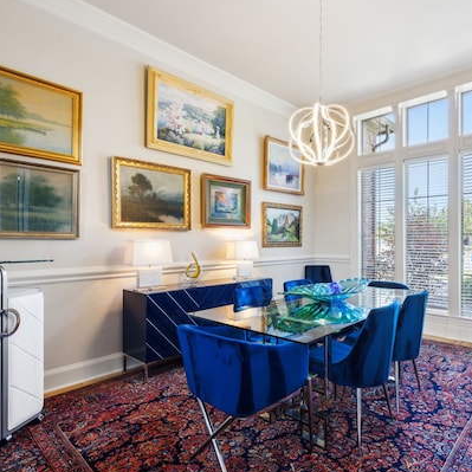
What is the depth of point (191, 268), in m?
3.787
